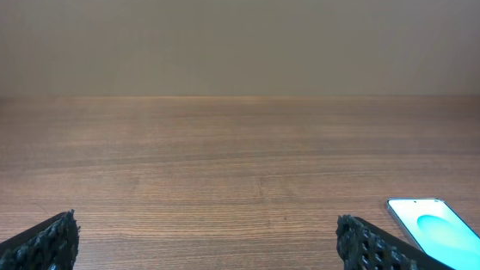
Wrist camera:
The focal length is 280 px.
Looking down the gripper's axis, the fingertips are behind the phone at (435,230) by 15 centimeters.
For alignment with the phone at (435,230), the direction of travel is right.
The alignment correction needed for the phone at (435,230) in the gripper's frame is 24 centimeters right and 16 centimeters down.
